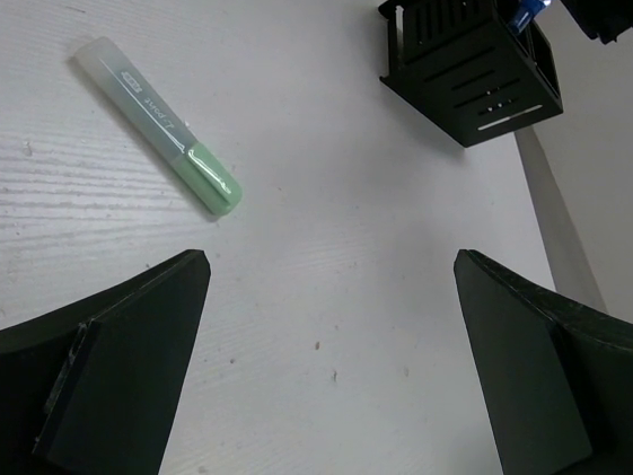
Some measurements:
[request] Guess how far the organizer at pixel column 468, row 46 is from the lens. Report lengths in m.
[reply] ~0.414 metres.
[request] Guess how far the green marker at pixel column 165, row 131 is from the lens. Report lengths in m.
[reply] ~0.249 metres.
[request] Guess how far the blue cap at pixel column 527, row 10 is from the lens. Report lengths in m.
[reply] ~0.438 metres.
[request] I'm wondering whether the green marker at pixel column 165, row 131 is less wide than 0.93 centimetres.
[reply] No.
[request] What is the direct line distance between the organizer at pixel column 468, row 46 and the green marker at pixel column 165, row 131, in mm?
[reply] ~294 millimetres.
